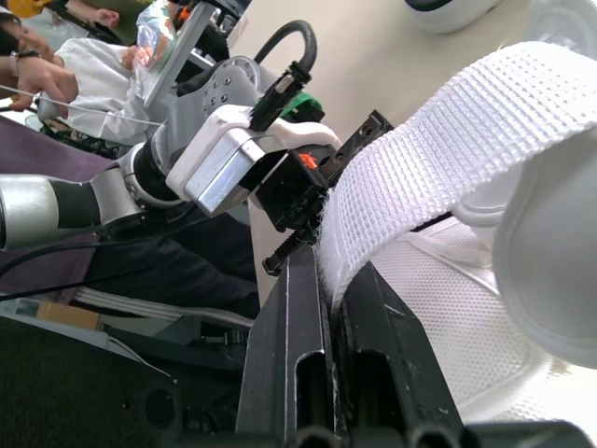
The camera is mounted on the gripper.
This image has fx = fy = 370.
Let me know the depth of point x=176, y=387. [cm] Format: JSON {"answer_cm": 32.7}
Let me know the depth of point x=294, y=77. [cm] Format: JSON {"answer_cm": 14.8}
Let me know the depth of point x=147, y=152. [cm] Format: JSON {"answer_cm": 28.8}
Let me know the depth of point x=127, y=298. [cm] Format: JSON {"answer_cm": 81.0}
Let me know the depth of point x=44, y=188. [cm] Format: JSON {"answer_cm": 30.8}
